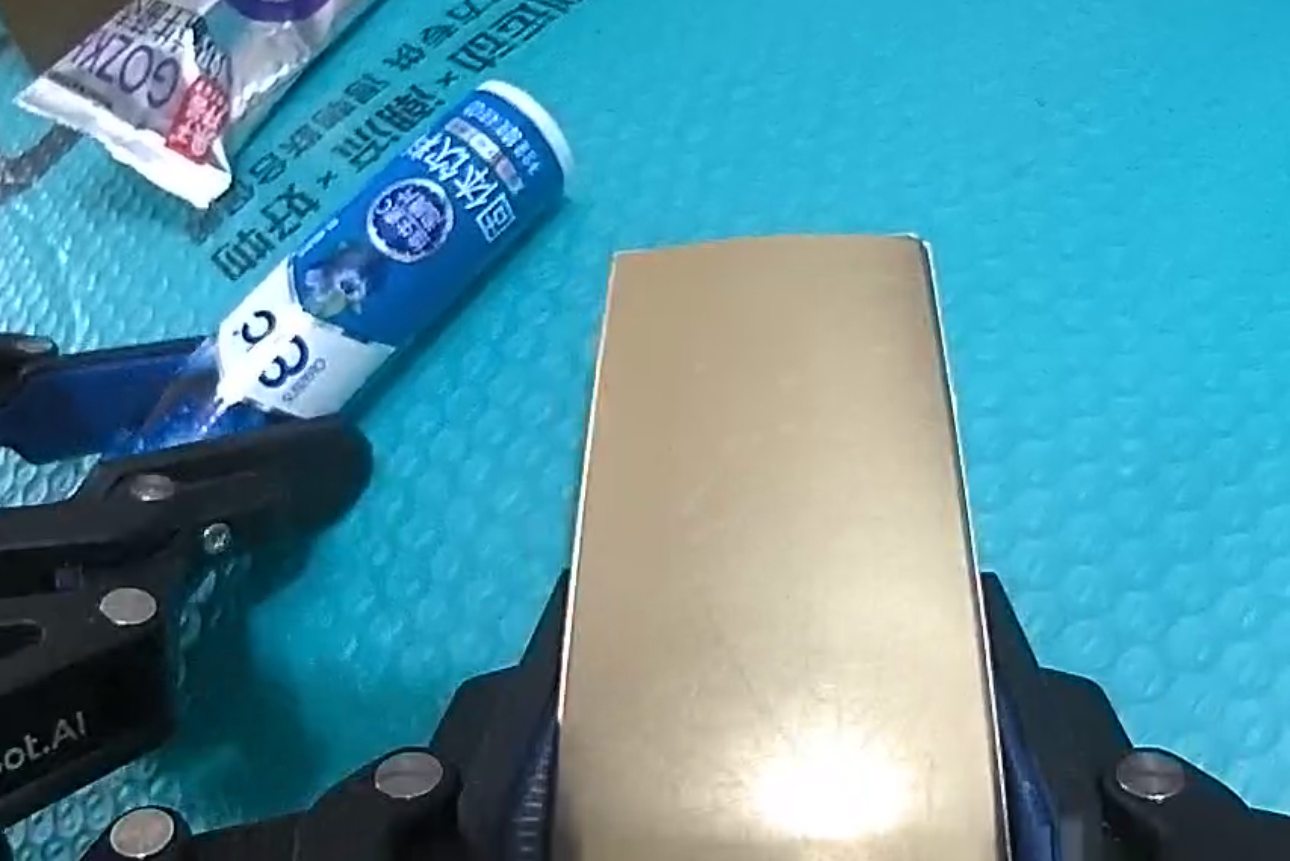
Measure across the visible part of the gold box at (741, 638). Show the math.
Physical size ≈ 4.3 cm
Edges: (566, 638), (985, 638)
Apparent size = 985 - 566 = 419 px
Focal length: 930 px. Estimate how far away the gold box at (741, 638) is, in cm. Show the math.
Depth = focal length · physical size / apparent size = 930 · 4.3 / 419 = 9.5 cm
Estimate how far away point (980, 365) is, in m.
0.154
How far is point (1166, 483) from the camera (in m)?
0.136
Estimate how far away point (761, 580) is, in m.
0.095
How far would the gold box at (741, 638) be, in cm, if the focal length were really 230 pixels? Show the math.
Depth = focal length · physical size / apparent size = 230 · 4.3 / 419 = 2.4 cm
